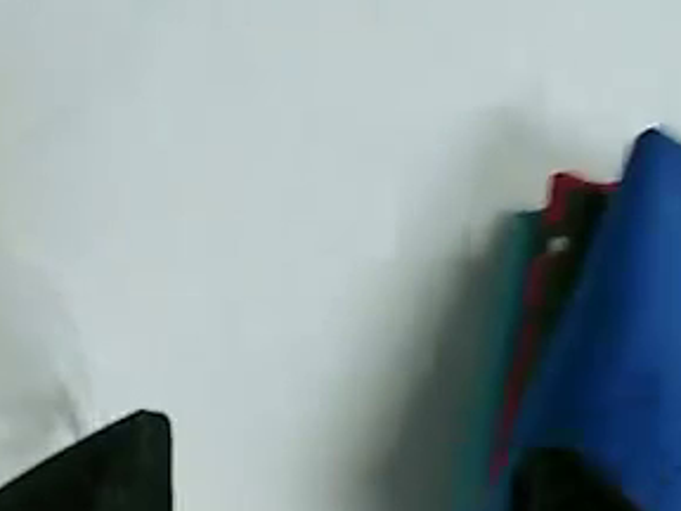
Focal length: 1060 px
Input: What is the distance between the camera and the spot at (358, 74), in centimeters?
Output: 32.4 cm.
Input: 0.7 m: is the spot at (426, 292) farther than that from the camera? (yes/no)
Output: No.
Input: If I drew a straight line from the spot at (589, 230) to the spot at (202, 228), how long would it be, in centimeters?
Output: 10.6 cm.
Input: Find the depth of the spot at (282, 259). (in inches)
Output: 12.1 in.
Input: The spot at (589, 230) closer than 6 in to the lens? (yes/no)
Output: No.
